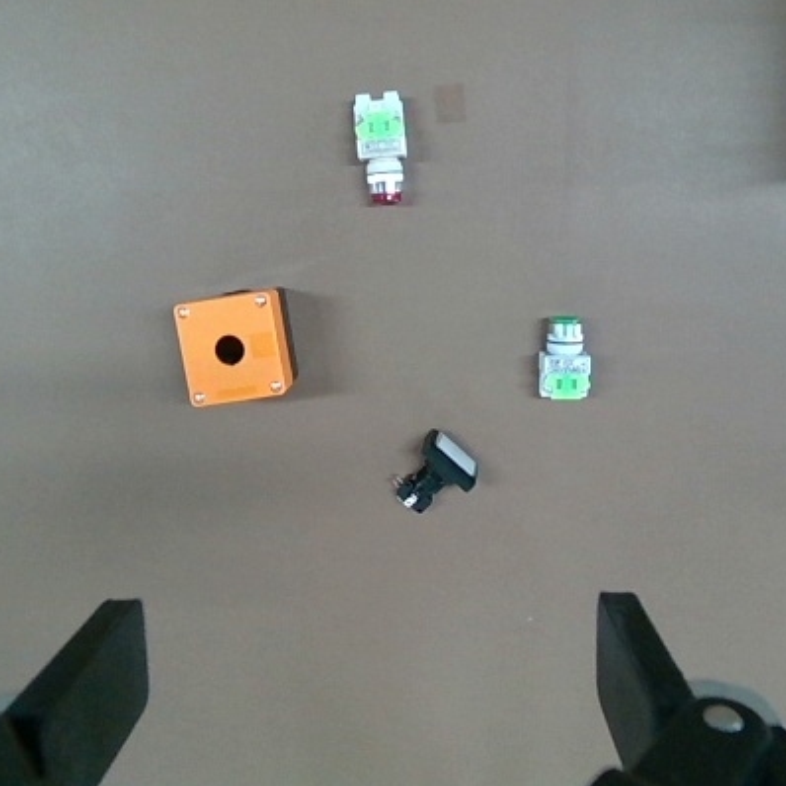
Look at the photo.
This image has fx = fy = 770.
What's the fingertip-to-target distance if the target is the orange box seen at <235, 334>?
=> 16.4 in
